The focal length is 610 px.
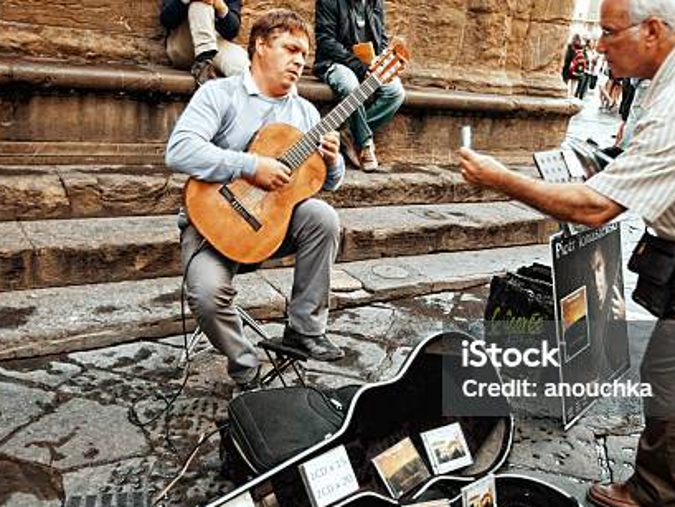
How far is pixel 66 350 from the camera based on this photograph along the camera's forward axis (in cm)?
330

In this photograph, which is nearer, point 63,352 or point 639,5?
point 639,5

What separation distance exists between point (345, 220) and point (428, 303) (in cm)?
105

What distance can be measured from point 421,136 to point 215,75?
7.99ft

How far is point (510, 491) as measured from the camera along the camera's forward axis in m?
2.32

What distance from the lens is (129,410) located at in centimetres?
287

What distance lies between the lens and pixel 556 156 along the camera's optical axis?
8.88 feet

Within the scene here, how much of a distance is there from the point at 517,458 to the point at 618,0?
1966mm

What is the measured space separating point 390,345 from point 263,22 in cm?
197

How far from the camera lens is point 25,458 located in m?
2.49

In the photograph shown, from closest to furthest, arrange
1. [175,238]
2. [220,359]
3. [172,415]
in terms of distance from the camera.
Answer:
[172,415] → [220,359] → [175,238]

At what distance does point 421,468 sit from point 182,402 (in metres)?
1.28

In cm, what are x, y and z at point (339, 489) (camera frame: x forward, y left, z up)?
(213, -1, -83)

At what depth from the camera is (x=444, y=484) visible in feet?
7.73

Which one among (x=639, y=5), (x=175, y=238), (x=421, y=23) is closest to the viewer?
(x=639, y=5)

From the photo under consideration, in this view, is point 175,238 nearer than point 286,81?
No

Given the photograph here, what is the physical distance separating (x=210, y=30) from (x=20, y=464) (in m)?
3.52

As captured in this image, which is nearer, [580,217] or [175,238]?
[580,217]

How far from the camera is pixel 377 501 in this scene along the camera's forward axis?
2183 mm

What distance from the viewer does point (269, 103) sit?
3.09 m

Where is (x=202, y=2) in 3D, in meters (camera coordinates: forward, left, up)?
(4.74, 1.05, 1.95)

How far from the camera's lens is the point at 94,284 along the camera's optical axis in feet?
12.6

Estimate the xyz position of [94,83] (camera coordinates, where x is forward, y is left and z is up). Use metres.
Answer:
(4.58, 1.81, 1.27)
